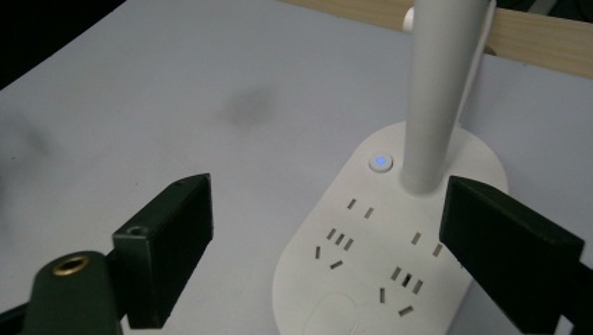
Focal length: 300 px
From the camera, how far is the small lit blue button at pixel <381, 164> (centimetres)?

20.4 cm

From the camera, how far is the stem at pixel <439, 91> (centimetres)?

11.7 cm

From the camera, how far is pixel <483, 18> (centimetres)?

9.7 cm

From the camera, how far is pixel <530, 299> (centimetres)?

6.7 cm

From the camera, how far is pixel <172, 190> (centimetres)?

8.5 cm

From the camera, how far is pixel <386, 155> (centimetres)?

20.6 cm

